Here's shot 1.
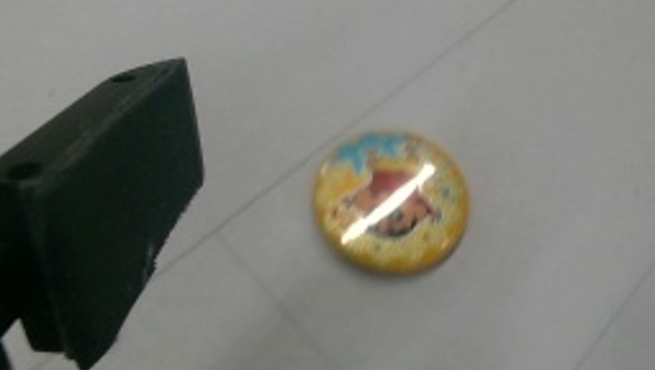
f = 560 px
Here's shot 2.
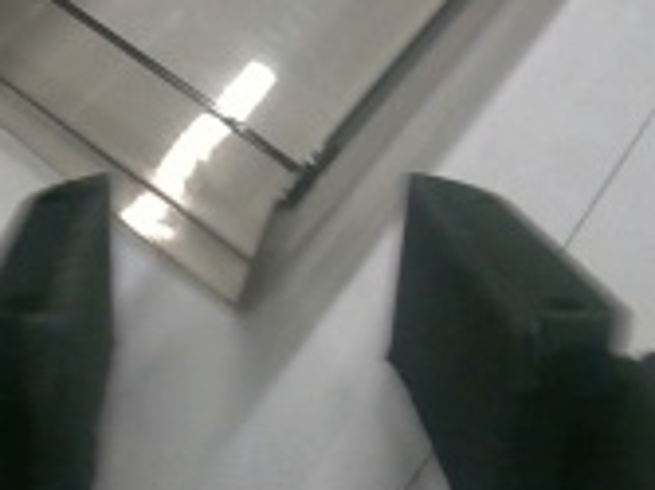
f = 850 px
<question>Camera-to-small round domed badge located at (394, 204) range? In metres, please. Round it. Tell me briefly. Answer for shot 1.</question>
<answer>Roughly 0.15m.</answer>
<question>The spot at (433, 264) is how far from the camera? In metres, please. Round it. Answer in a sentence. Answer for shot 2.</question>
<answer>I'd say 0.10m.</answer>
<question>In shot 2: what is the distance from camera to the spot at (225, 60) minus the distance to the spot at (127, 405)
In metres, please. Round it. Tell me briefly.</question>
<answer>About 0.03m further away.</answer>
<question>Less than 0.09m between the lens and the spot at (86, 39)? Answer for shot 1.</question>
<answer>No</answer>
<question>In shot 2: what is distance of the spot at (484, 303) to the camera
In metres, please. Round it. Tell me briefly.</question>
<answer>0.08m from the camera.</answer>
